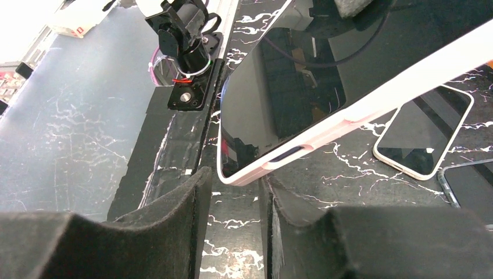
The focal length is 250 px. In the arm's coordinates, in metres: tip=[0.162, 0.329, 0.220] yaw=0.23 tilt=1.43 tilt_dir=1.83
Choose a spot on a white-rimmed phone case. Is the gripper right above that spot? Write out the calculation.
White-rimmed phone case: pixel (416, 175)
Going straight down, the gripper lands at: (233, 171)
Gap right in the image ~ 0.188 m
Gap up in the image ~ 0.063 m
Image right, in the arm's axes = (cos(yaw), sin(yaw)) = (cos(0.23), sin(0.23)) = (0.974, 0.228)
Image up, in the arm's axes = (-sin(yaw), cos(yaw)) = (-0.228, 0.974)
Move = gap right * image right + gap up * image up = 0.188 * (0.974, 0.228) + 0.063 * (-0.228, 0.974) = (0.169, 0.104) m
New position = tip + move = (0.162, 0.329) + (0.169, 0.104) = (0.331, 0.433) m
Distance to move = sqrt(0.169**2 + 0.104**2) = 0.198 m
Lined up (within 0.02 m)? 0.198 >= 0.02, so no
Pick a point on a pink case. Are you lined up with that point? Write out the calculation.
Pink case: pixel (454, 60)
Going straight down, the gripper lands at: (233, 171)
Gap right in the image ~ 0.073 m
Gap up in the image ~ -0.019 m, after correcting for the viewing angle (in raw pixels, the point is above the landing spot)
Image right, in the arm's axes = (cos(yaw), sin(yaw)) = (cos(0.23), sin(0.23)) = (0.974, 0.228)
Image up, in the arm's axes = (-sin(yaw), cos(yaw)) = (-0.228, 0.974)
Move = gap right * image right + gap up * image up = 0.073 * (0.974, 0.228) + (-0.019) * (-0.228, 0.974) = (0.075, -0.002) m
New position = tip + move = (0.162, 0.329) + (0.075, -0.002) = (0.237, 0.327) m
Distance to move = sqrt(0.075**2 + (-0.002)**2) = 0.075 m
Lined up (within 0.02 m)? 0.075 >= 0.02, so no
